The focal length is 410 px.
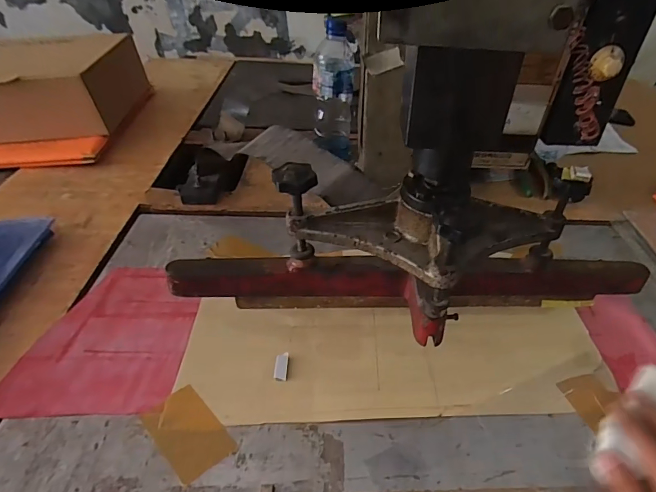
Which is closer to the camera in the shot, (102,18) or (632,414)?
(632,414)

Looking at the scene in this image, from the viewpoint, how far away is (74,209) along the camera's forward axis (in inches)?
25.78

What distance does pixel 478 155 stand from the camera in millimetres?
610

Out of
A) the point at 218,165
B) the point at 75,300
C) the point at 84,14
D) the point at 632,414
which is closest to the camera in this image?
the point at 632,414

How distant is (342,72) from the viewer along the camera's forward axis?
65.8 cm

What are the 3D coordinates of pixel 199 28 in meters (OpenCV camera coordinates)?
(-0.477, -0.831, 1.645)

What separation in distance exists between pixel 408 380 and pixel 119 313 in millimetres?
331

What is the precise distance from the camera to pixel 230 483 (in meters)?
0.346

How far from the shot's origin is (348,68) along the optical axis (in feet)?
2.159

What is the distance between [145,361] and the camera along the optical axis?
0.443 meters

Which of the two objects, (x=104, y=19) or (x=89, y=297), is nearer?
(x=89, y=297)

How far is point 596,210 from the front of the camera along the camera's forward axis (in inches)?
24.73

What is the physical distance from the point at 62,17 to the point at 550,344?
80.23 inches

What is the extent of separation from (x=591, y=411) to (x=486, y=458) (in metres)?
0.125

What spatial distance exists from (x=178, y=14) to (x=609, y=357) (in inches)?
70.25

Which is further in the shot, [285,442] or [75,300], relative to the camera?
[75,300]

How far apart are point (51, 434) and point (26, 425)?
0.078ft

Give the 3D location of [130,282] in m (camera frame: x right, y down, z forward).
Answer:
(-0.233, 0.044, 0.530)

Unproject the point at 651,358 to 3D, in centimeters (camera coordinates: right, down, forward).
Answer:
(36.1, 12.6, 40.7)

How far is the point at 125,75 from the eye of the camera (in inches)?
33.66

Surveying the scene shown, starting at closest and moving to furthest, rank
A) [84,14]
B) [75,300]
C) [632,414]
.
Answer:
[632,414], [75,300], [84,14]

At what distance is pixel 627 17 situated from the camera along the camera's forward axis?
45.7 centimetres

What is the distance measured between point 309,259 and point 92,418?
0.240 meters
